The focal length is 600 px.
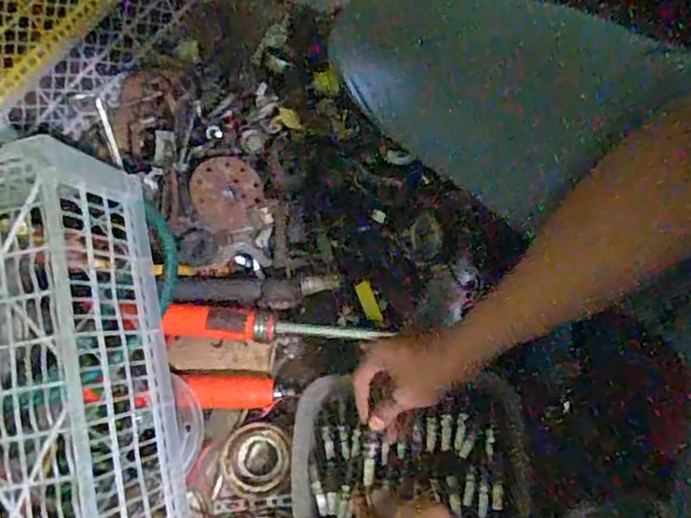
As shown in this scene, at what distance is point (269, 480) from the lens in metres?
0.682

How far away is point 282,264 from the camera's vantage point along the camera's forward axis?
29.92 inches

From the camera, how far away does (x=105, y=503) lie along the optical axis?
510 mm

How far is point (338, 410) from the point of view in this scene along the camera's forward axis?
0.678 metres

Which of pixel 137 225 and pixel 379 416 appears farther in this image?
pixel 137 225

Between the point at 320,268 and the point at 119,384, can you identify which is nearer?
the point at 119,384

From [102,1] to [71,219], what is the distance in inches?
17.34

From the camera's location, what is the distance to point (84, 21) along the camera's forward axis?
32.80 inches

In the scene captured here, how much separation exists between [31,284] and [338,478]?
366 millimetres

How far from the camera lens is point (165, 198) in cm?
73.0

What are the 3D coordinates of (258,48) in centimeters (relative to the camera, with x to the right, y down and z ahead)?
(-13.1, -31.9, 92.3)

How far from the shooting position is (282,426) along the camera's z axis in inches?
27.79

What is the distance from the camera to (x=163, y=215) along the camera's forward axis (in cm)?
72.7

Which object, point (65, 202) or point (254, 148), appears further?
point (254, 148)

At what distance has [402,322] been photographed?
2.312ft

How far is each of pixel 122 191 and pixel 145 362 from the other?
176mm

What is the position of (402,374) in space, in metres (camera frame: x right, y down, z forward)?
(0.054, 0.108, 0.559)

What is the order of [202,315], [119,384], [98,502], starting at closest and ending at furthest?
[98,502], [119,384], [202,315]

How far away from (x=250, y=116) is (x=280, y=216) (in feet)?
0.475

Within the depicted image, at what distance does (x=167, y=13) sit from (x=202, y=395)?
1.919 feet

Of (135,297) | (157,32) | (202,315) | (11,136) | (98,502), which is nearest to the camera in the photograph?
(98,502)

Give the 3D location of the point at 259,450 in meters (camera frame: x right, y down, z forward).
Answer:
(-0.100, 0.225, 0.710)

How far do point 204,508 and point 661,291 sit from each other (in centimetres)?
53.7
